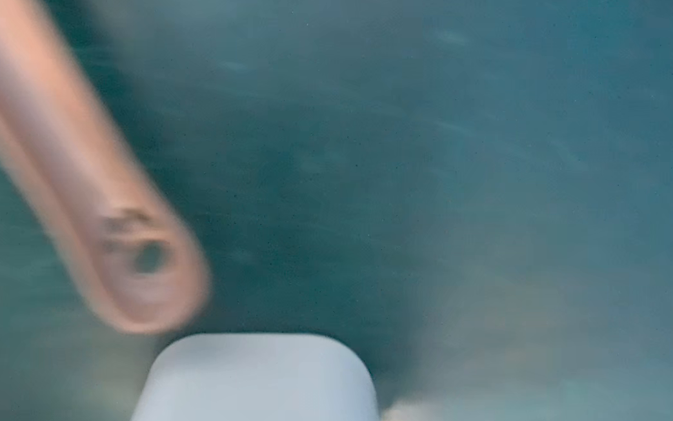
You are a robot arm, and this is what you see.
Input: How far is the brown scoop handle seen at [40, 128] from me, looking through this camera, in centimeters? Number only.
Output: 7.6
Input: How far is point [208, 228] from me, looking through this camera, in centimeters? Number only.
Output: 9.9
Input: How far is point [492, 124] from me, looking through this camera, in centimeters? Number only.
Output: 10.7
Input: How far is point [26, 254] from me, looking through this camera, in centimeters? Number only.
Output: 9.3
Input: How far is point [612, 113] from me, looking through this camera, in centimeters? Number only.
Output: 11.0
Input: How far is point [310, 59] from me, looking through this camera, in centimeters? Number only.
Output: 10.0
